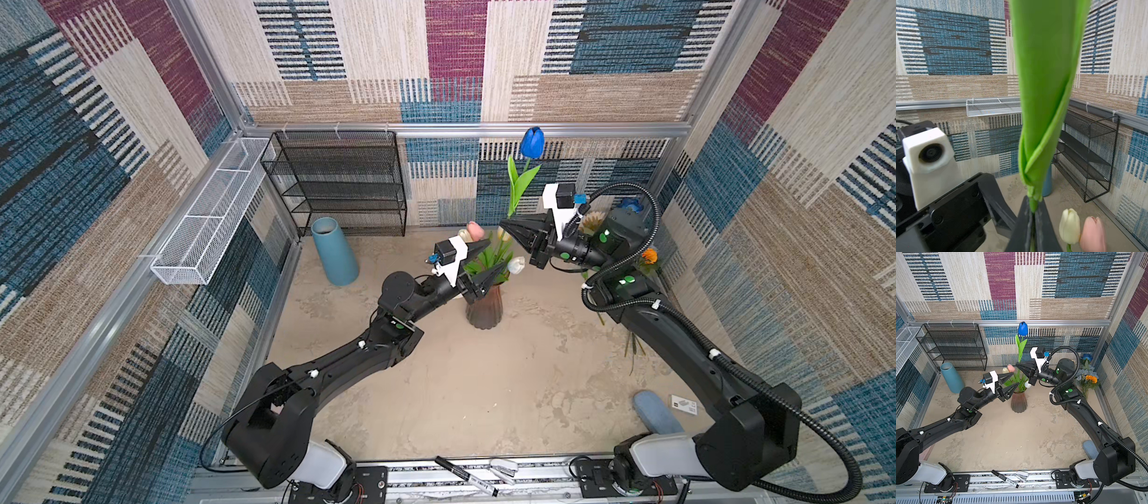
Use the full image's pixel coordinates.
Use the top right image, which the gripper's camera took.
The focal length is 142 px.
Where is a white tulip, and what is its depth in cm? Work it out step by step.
Position in the image: (1069, 226)
Edge pixels: (1058, 230), (1080, 230)
Size in the image = 1080 - 1058 = 22 px
True size ~ 3.1 cm
Depth = focal length * true size / size in the image = 142 * 3.1 / 22 = 20.0 cm
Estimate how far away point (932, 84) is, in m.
0.594
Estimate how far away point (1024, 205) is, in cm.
8.2
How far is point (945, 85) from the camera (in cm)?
61.3
